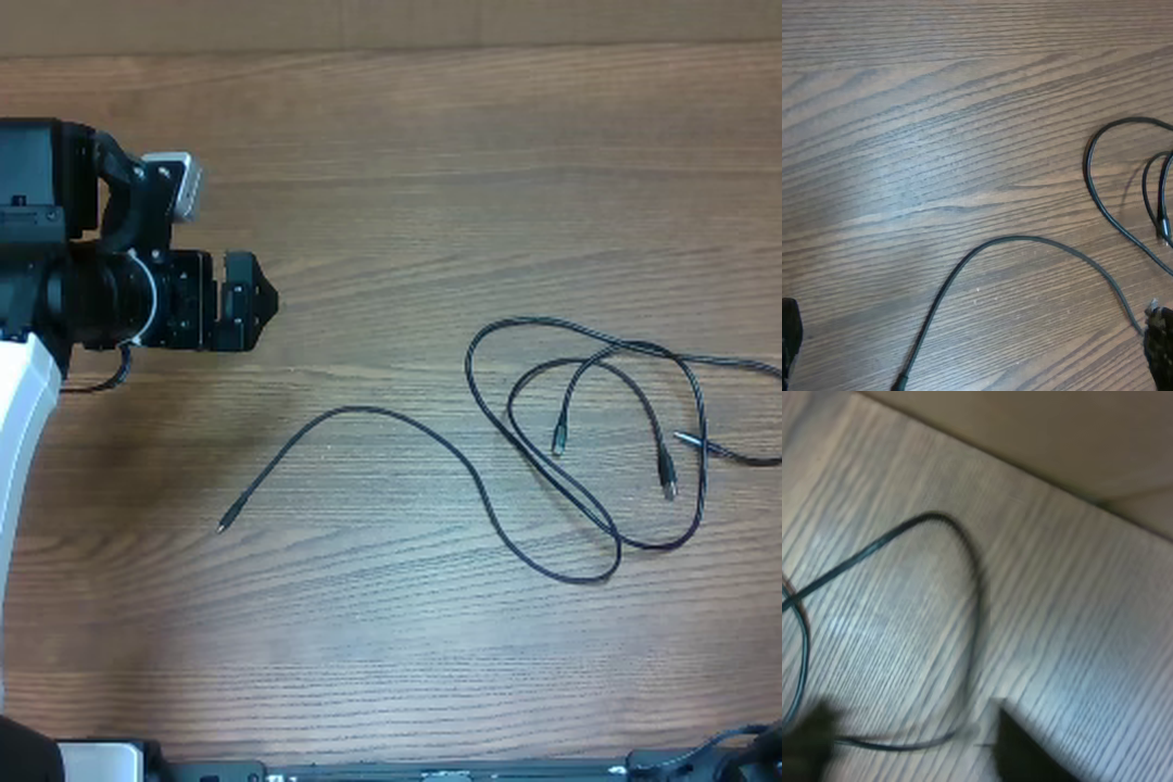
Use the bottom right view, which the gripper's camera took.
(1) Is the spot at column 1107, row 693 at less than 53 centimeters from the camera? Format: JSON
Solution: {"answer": true}
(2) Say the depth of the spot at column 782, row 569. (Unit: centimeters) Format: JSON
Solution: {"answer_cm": 24.4}
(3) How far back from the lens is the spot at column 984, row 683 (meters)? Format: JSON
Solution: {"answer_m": 0.271}
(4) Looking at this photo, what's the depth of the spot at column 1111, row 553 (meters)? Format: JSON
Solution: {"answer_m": 0.274}
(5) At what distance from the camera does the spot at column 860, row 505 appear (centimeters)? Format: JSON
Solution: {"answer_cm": 24.8}
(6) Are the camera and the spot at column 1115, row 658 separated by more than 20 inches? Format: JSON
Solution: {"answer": false}
